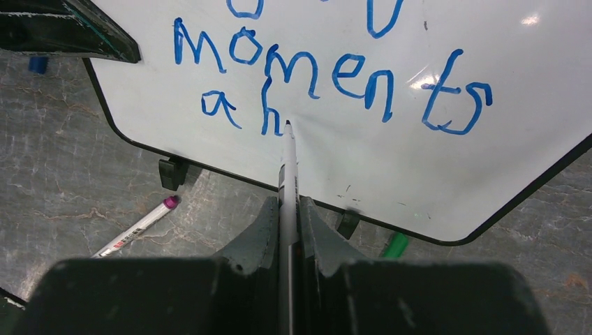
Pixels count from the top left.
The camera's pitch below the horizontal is 87°.
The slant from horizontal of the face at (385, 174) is 46°.
